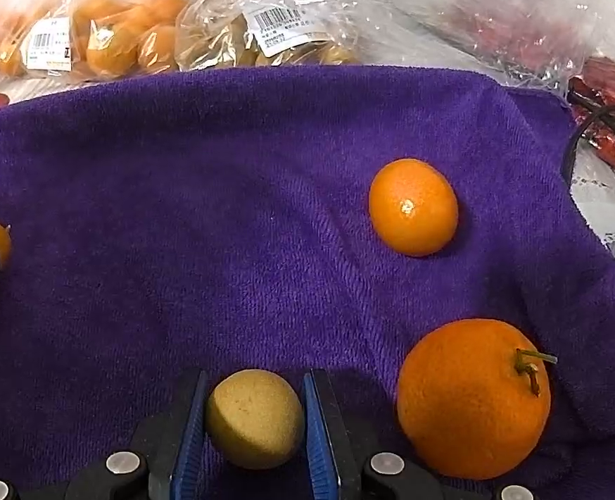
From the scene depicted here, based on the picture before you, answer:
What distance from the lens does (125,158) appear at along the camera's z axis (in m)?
0.186

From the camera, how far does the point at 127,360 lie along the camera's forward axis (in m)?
0.131

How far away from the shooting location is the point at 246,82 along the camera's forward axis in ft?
0.587

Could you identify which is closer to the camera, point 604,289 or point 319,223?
point 604,289

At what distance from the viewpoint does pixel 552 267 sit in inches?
5.23

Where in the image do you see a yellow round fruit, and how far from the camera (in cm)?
(256,417), 10.2 cm

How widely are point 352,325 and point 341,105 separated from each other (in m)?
0.098

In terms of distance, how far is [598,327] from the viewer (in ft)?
0.357

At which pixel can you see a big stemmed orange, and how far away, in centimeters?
(473, 398), 9.2 centimeters

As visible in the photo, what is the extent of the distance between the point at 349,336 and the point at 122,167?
0.416 feet

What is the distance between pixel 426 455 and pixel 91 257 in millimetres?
137

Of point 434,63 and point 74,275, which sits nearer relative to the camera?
point 74,275

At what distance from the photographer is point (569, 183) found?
0.192 meters

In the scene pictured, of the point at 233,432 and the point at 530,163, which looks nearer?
the point at 233,432

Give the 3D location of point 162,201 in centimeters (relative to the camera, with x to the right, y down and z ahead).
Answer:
(-6.0, -2.1, 17.2)

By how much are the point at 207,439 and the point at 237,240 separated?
0.074 metres

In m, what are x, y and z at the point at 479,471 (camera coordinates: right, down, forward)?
(0.045, 0.054, 0.093)

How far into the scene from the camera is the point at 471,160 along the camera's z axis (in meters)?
0.173

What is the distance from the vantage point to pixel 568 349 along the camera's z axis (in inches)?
4.58
